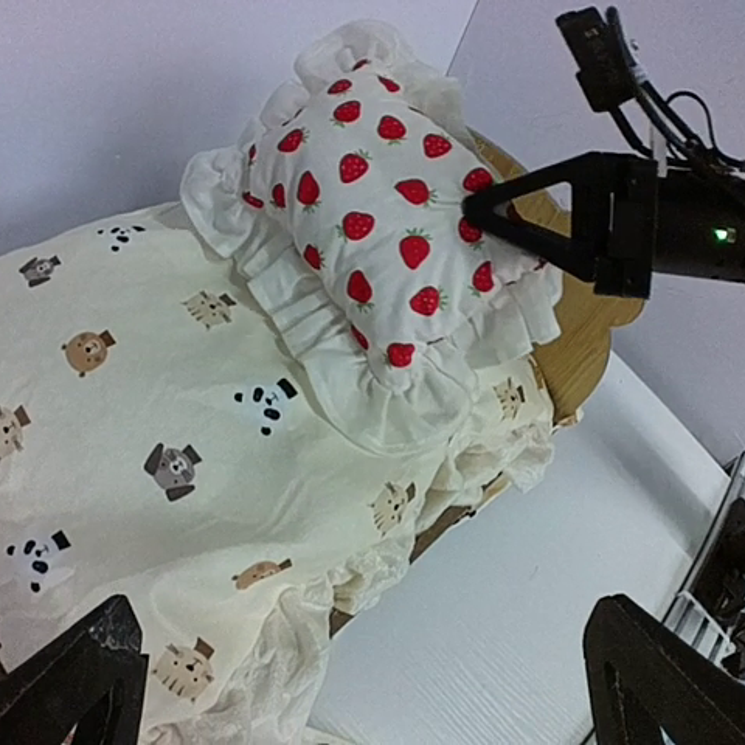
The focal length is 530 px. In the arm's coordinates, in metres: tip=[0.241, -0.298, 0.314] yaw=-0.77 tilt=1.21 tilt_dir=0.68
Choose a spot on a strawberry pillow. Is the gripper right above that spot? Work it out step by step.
Strawberry pillow: at (332, 205)
Where the gripper would land: (252, 710)
Gap right in the picture ≈ -0.007 m (measured in the arm's xy plane; from this camera angle, the point appears right of the landing spot)
Gap up in the picture ≈ 0.234 m
Picture right, in the arm's axes = (cos(yaw), sin(yaw)) = (cos(-0.77), sin(-0.77)) = (0.718, -0.696)
Picture up, in the arm's axes = (-sin(yaw), cos(yaw)) = (0.696, 0.718)
Move = gap right * picture right + gap up * picture up = -0.007 * (0.718, -0.696) + 0.234 * (0.696, 0.718) = (0.158, 0.173) m
Goal = tip + move = (0.241, -0.298) + (0.158, 0.173) = (0.399, -0.125) m
Distance to move = sqrt(0.158^2 + 0.173^2) = 0.234 m
Lined up (within 0.02 m)? 0.234 >= 0.02, so no
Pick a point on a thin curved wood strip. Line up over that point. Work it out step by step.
Thin curved wood strip: at (575, 360)
Where the gripper would land: (252, 710)
Gap right in the picture ≈ 0.215 m
Gap up in the picture ≈ 0.256 m
Picture right, in the arm's axes = (cos(yaw), sin(yaw)) = (cos(-0.77), sin(-0.77)) = (0.718, -0.696)
Picture up, in the arm's axes = (-sin(yaw), cos(yaw)) = (0.696, 0.718)
Move = gap right * picture right + gap up * picture up = 0.215 * (0.718, -0.696) + 0.256 * (0.696, 0.718) = (0.333, 0.034) m
Goal = tip + move = (0.241, -0.298) + (0.333, 0.034) = (0.574, -0.264) m
Distance to move = sqrt(0.333^2 + 0.034^2) = 0.335 m
Lined up before the move (within 0.02 m)? 0.335 >= 0.02, so no
